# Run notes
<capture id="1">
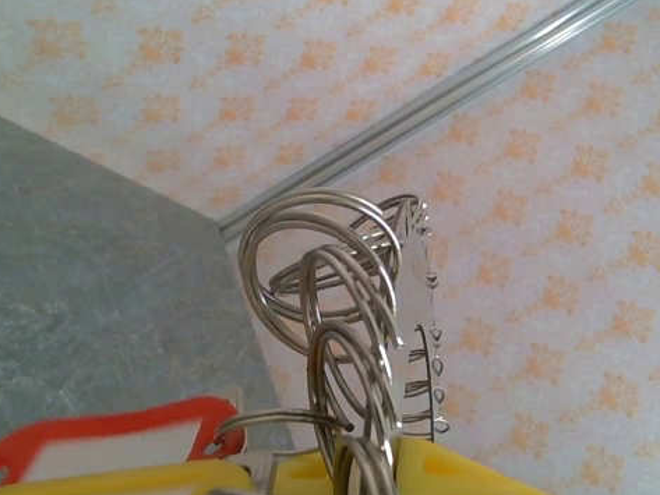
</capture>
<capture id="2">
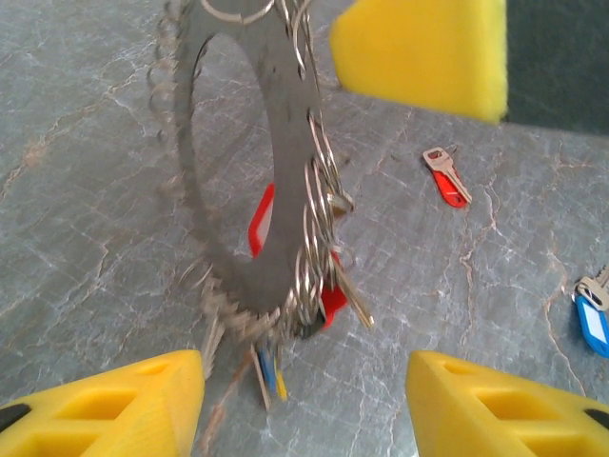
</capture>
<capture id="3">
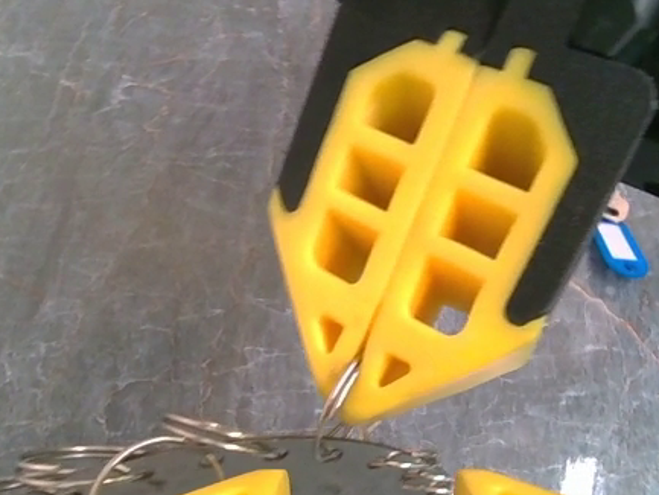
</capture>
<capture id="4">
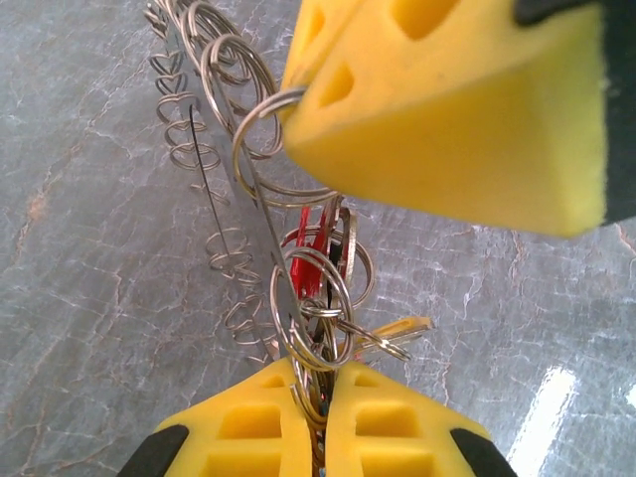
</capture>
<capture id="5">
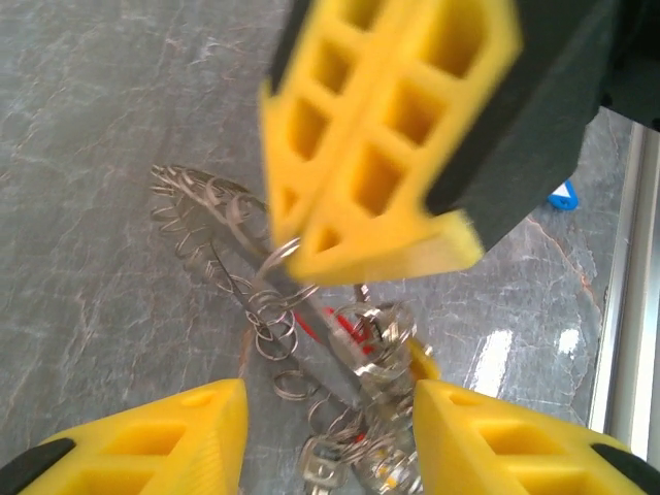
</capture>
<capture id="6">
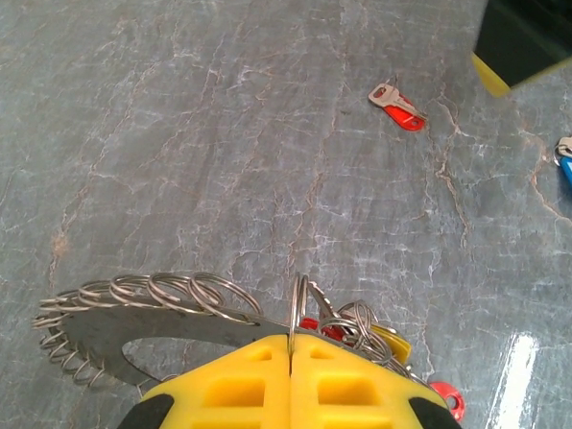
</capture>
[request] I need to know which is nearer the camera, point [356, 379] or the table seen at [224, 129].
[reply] Point [356, 379], I think.
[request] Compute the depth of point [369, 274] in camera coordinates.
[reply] Looks like 242 mm.
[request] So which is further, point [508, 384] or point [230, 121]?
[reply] Point [230, 121], it's more distant.
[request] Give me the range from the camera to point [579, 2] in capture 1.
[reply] It's about 768 mm away.
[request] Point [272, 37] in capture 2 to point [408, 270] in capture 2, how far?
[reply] Estimated: 182 mm.
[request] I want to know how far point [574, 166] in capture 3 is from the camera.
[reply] 85 mm.
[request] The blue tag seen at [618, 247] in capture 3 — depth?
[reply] The camera is 297 mm from the blue tag seen at [618, 247] in capture 3.
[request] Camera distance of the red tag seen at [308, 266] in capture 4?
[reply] Its depth is about 94 mm.
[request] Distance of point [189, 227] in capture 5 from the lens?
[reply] Roughly 249 mm from the viewpoint.
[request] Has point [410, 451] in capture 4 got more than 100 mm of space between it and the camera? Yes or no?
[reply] no
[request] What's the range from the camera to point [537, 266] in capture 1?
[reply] Depth: 728 mm.
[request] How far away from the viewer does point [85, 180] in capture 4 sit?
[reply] Depth: 240 mm.
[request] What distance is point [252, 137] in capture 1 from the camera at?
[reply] Approximately 775 mm.
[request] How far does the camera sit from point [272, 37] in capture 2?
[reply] The depth is 95 mm.
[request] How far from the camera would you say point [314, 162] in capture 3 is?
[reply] Roughly 101 mm.
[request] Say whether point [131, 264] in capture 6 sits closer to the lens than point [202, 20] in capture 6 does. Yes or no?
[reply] yes
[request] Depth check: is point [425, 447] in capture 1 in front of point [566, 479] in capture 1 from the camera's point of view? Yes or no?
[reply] yes
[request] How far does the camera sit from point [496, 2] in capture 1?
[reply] About 720 mm.
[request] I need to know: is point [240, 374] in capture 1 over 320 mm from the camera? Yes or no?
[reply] yes
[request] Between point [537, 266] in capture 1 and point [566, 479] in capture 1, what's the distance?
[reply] 272 mm or so.
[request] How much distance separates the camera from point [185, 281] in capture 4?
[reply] I'd say 209 mm.
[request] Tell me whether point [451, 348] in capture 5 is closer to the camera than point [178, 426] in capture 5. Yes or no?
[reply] no
